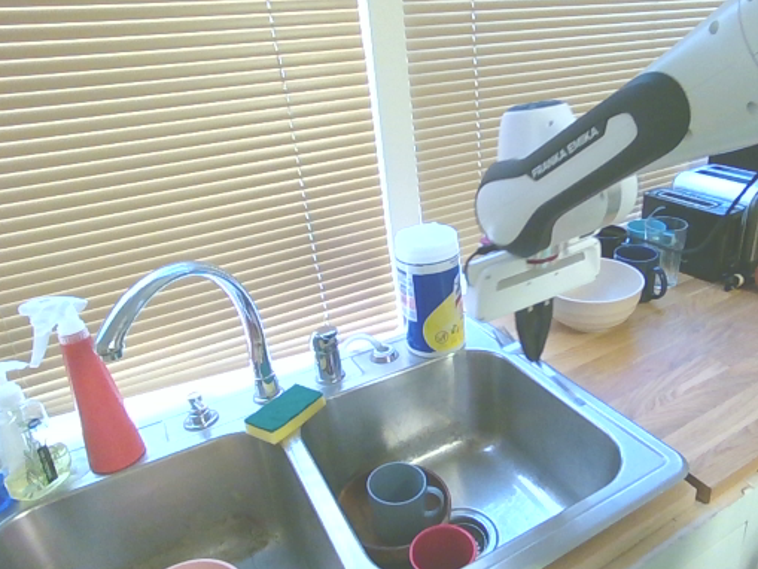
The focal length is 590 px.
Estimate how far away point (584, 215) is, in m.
0.59
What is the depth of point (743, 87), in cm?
42.0
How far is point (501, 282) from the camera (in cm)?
73.3
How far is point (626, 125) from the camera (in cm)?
46.7
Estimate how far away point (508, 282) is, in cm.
73.9
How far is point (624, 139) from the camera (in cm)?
47.1
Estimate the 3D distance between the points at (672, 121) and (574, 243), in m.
0.32
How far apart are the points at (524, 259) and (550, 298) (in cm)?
8.8
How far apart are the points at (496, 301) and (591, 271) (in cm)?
15.6
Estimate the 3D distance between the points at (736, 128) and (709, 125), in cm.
2.0
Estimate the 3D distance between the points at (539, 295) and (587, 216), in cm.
20.0
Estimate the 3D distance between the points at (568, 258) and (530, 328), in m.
0.11
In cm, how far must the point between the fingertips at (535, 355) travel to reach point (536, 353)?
1.6
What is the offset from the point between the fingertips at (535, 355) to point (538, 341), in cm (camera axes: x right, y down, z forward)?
0.1, -2.2, -2.2
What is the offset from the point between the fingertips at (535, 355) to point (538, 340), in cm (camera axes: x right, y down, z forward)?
0.1, -2.4, -2.3
